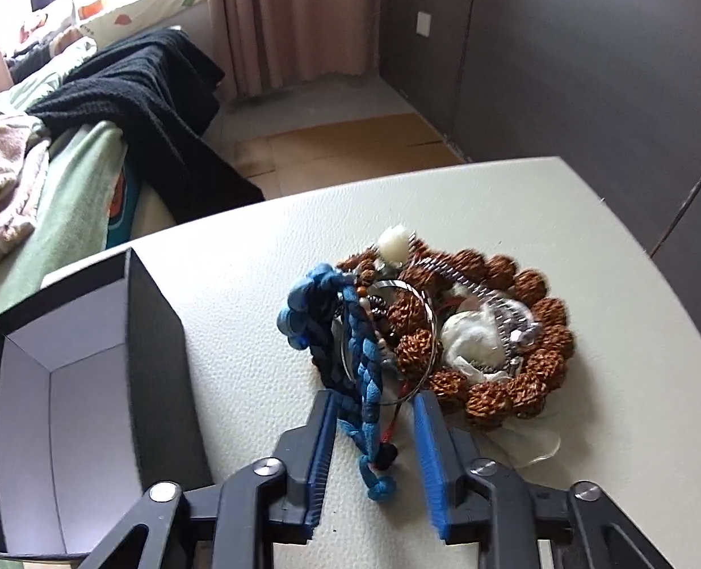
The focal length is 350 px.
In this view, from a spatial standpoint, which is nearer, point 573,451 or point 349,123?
point 573,451

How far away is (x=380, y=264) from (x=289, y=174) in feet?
2.899

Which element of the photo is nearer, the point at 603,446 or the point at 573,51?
the point at 603,446

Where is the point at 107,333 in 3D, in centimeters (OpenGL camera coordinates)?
(-12.4, -2.2, -14.6)

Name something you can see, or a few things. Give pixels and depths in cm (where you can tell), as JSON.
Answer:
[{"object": "blue braided cord bracelet", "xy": [364, 363]}, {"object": "black blanket", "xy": [154, 92], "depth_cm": 53.3}, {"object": "green sheet", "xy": [68, 188]}, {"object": "thin silver bangle", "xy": [429, 313]}, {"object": "white table", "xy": [625, 268], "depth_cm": 17.6}, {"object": "white bead", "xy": [393, 245], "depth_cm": 16.3}]

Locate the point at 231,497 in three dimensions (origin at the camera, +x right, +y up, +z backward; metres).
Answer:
(-0.027, -0.046, -0.063)

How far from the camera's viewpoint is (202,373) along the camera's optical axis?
0.494 feet

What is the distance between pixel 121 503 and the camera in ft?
0.351

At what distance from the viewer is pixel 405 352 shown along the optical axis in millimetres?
128

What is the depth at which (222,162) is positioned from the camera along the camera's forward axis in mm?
685

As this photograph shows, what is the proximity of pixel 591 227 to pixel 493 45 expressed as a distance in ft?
2.486

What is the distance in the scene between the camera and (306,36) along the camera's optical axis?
1.138 meters

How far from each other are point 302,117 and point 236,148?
278 mm

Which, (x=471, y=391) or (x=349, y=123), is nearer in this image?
(x=471, y=391)

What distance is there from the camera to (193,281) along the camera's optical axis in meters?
0.183

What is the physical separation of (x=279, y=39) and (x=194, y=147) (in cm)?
86.9

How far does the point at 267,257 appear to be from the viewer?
191mm

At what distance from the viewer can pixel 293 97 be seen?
130.6 cm
